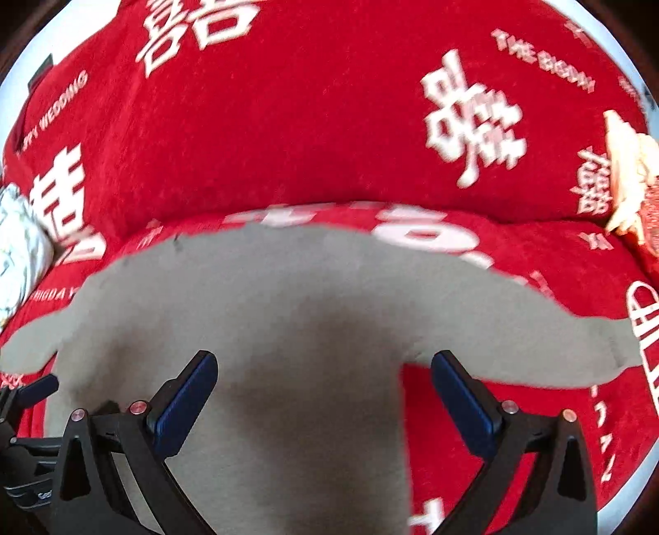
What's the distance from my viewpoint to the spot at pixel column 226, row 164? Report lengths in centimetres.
30.5 centimetres
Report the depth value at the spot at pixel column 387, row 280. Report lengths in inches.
9.4 inches
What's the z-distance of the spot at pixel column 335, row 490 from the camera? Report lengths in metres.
0.119 metres
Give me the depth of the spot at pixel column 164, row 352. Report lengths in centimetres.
19.9 centimetres
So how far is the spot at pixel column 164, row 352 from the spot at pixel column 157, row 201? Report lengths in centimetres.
27.2 centimetres
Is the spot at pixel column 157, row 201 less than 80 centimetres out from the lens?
yes
